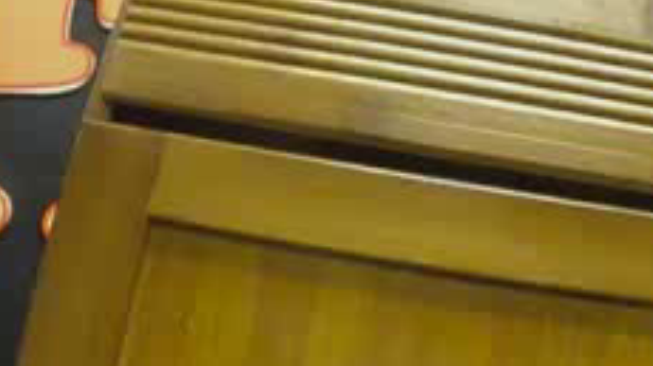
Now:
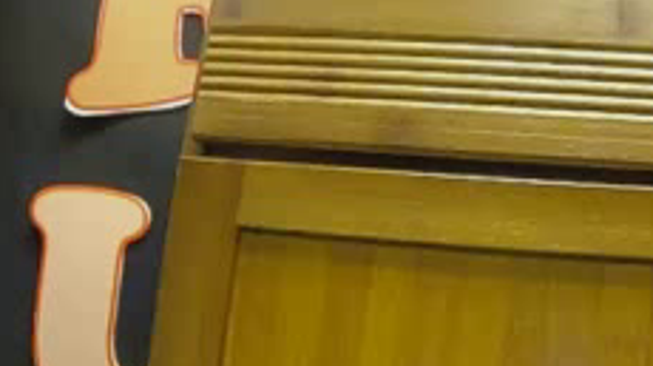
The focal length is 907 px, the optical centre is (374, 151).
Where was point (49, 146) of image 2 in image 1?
out of view
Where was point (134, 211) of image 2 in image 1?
out of view
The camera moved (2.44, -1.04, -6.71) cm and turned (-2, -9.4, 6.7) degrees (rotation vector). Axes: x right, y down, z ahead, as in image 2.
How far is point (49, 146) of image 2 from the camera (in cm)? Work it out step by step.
Same point in image 1: out of view, so can't triangulate
Estimated depth ≈ 93.2 cm
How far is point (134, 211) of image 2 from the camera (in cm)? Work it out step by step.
Same point in image 1: out of view, so can't triangulate
Estimated depth ≈ 89.1 cm
